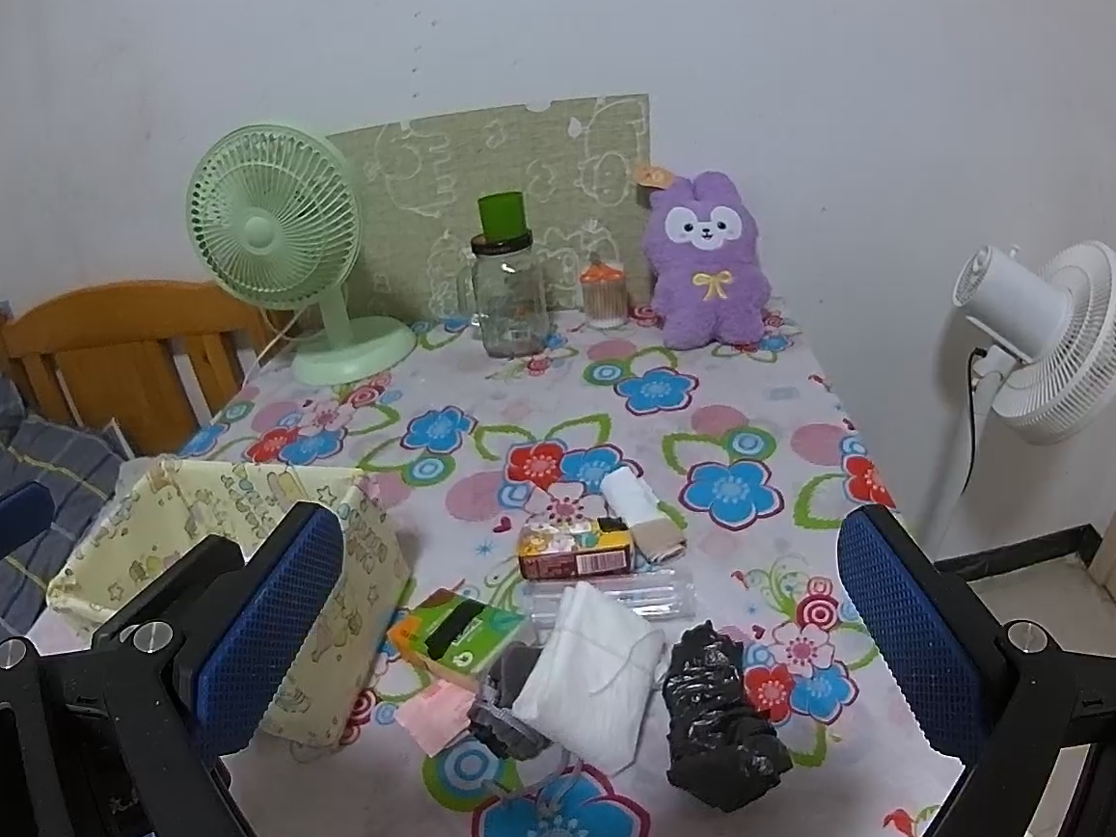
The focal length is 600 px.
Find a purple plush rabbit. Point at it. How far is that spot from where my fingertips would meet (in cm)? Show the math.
Where the fingertips would meet: at (595, 502), depth ~ 12.9 cm
Purple plush rabbit: at (707, 261), depth ~ 65.8 cm
Forward = object depth - fingertip depth = 65.8 - 12.9 = 52.9 cm
Right of the fingertips ~ 13.0 cm
Down from the fingertips ~ -12.3 cm
Straight-line distance = sqrt(forward**2 + right**2 + down**2) = sqrt(52.9**2 + 13.0**2 + (-12.3)**2) = 55.8 cm
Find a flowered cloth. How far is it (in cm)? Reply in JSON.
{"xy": [692, 391], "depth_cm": 58.4}
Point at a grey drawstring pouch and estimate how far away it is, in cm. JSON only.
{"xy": [525, 707], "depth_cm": 22.8}
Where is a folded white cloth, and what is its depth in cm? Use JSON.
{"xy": [589, 676], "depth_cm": 25.3}
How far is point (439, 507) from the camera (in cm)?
45.5
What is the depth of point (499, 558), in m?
0.401
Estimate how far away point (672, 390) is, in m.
0.592
